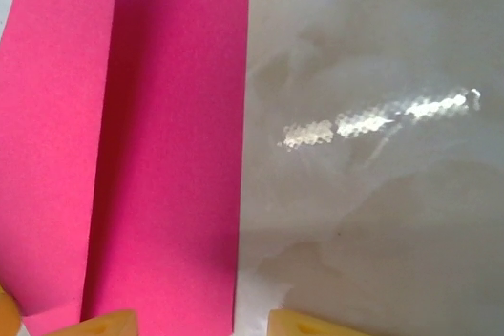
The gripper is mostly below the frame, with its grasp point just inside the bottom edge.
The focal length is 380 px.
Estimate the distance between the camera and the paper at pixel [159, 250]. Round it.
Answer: Measured from the camera, the paper at pixel [159, 250] is 11 cm away.
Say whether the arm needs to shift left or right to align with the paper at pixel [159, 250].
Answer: To reach the paper at pixel [159, 250], the hand has to go left.
